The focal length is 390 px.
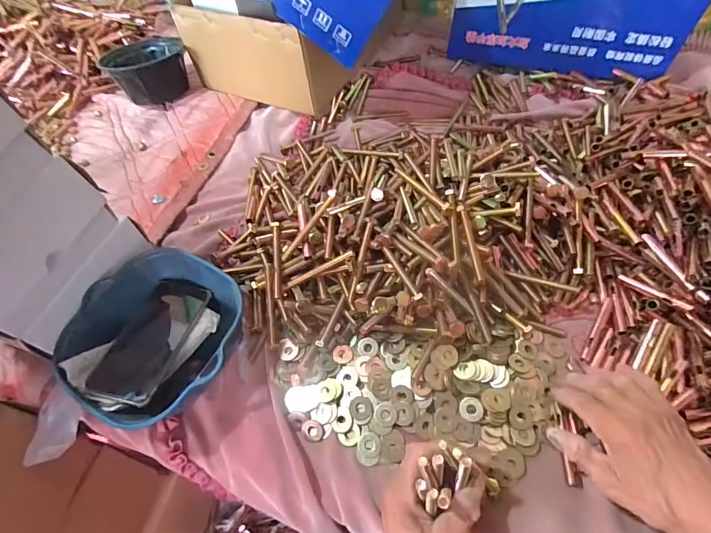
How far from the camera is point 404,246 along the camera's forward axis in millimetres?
476

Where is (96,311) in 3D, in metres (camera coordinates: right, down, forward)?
(-0.308, 0.053, 0.462)

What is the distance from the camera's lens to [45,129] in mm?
748

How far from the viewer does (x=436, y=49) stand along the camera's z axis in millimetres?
845

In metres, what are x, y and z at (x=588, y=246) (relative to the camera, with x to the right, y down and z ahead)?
(0.297, -0.025, 0.496)

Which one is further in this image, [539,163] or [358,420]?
[539,163]

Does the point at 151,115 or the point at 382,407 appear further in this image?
the point at 151,115

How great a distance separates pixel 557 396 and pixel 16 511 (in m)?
0.592

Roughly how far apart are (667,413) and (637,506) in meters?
0.086

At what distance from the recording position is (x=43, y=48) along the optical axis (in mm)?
798

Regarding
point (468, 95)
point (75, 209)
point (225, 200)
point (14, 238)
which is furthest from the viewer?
point (468, 95)

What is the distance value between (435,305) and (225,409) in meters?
0.271

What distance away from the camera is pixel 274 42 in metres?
0.625

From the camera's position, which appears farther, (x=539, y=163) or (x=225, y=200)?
(x=225, y=200)

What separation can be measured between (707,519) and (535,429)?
14.2 centimetres

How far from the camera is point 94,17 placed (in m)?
0.873

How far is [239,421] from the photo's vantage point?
438 mm

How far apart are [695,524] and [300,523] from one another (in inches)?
13.40

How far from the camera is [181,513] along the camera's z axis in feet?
2.280

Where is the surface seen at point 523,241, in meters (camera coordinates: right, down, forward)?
(0.215, -0.031, 0.496)

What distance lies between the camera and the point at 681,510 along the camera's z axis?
30.8 centimetres

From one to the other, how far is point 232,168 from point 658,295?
639 millimetres

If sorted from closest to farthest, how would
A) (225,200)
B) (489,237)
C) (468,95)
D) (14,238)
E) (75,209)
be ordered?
(14,238) → (75,209) → (489,237) → (225,200) → (468,95)
